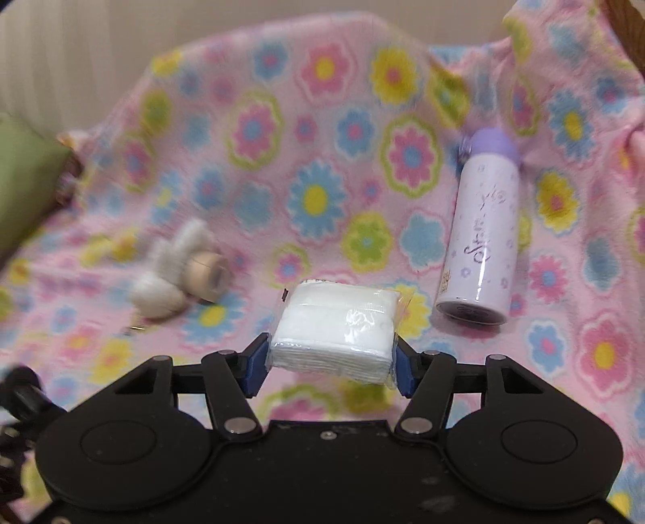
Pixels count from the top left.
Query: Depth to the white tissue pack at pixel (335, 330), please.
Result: 12.3 cm
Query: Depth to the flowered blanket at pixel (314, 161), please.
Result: 28.7 cm
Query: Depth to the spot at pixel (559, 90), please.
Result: 18.5 cm
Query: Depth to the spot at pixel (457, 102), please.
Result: 26.7 cm
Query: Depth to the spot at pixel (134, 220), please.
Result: 33.9 cm
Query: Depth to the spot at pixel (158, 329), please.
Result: 26.6 cm
